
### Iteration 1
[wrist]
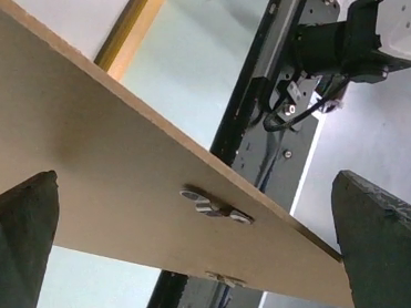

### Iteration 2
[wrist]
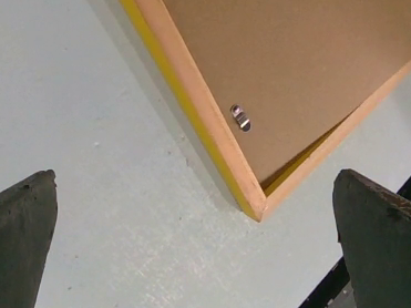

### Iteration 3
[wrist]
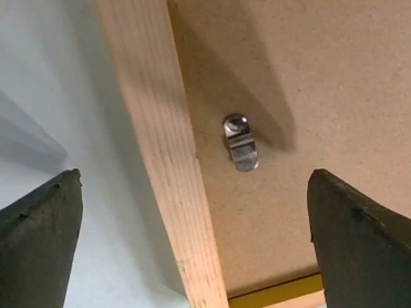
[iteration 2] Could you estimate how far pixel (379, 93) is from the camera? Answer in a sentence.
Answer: Pixel (379, 93) sits 41.5 centimetres from the camera.
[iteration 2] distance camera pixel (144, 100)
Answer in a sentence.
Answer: The range from the camera to pixel (144, 100) is 29.6 centimetres.
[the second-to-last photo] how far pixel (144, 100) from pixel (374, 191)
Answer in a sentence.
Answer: The distance from pixel (144, 100) to pixel (374, 191) is 19.7 centimetres.
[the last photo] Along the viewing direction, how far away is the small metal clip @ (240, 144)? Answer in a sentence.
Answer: Measured from the camera, the small metal clip @ (240, 144) is 15.7 centimetres away.
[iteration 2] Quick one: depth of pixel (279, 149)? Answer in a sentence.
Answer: The camera sees pixel (279, 149) at a depth of 36.4 centimetres.
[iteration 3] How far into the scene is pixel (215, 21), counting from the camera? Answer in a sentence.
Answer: Seen from the camera, pixel (215, 21) lies at a depth of 12.2 centimetres.
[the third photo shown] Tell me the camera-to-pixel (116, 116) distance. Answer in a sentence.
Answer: Measured from the camera, pixel (116, 116) is 14.3 centimetres away.
